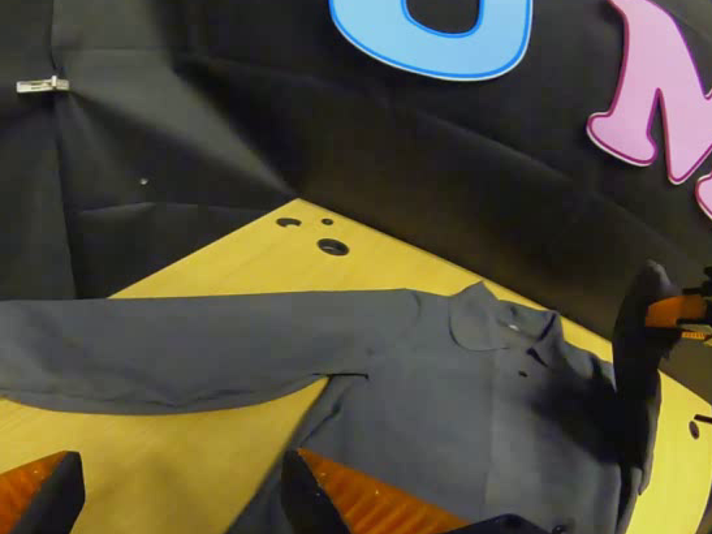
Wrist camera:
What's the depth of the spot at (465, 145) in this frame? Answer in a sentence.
Along the camera's viewing axis, the spot at (465, 145) is 58.7cm out.
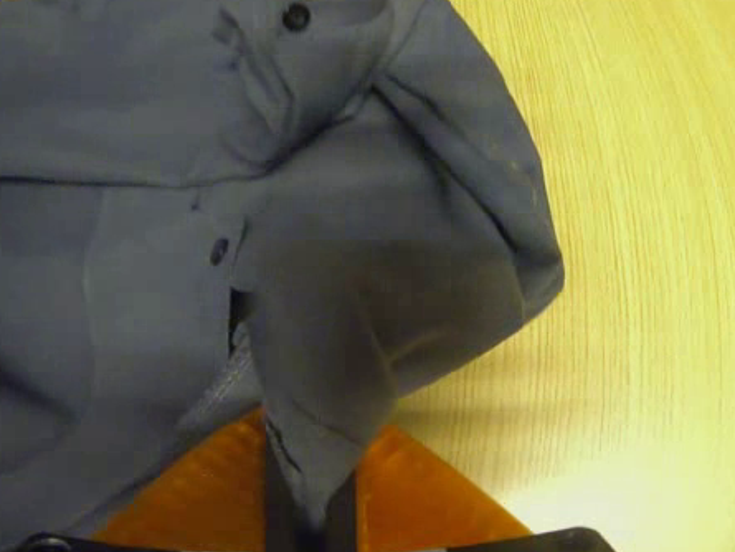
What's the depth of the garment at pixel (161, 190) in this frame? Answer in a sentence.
Along the camera's viewing axis, the garment at pixel (161, 190) is 26.1cm out.
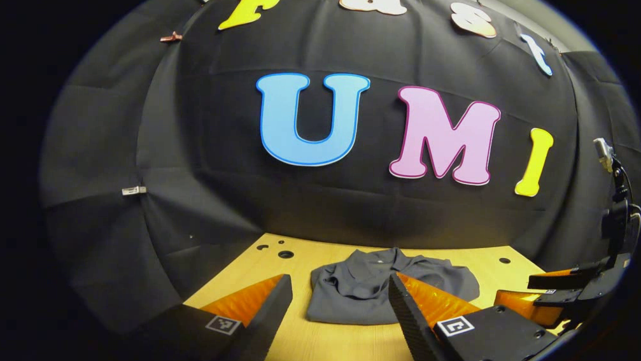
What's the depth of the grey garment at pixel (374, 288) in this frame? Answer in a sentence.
Along the camera's viewing axis, the grey garment at pixel (374, 288) is 43.5cm out.
